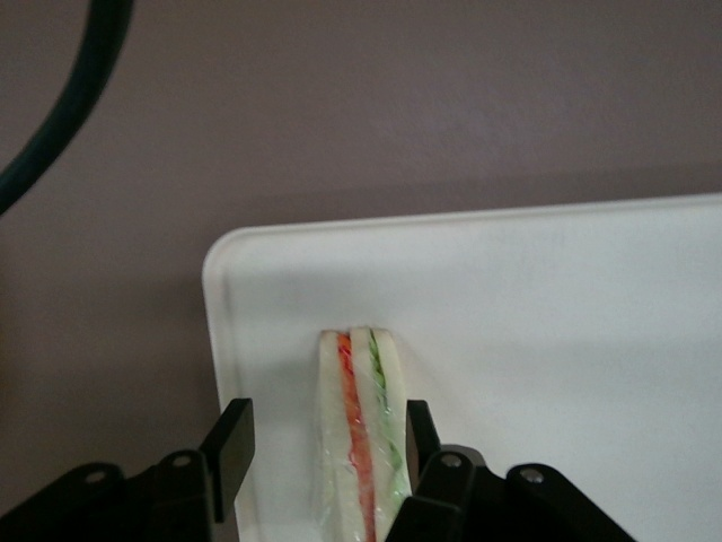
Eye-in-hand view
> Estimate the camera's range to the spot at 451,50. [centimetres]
26.6 centimetres or so.
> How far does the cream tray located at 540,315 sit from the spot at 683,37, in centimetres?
Close to 18.4 centimetres.
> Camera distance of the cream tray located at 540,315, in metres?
I'd say 0.289 metres.
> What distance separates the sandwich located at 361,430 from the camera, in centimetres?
About 24.7 centimetres.
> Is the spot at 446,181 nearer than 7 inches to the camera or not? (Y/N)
N.
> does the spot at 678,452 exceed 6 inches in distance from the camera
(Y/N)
Y.
